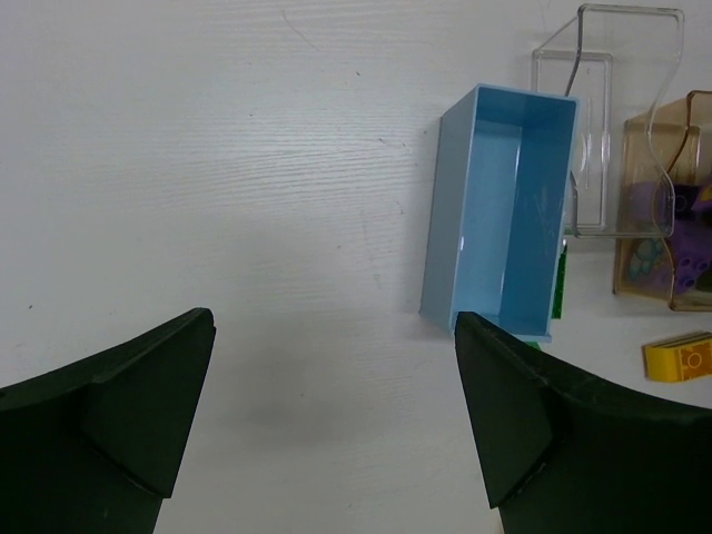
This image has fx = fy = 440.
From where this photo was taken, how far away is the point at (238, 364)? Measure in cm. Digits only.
34.9
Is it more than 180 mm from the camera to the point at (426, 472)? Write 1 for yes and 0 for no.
1
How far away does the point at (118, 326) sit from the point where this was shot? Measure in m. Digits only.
0.336
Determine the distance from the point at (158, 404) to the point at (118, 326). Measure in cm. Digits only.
26.1
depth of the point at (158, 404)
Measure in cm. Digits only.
11.0
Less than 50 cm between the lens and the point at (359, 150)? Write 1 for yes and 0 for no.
1
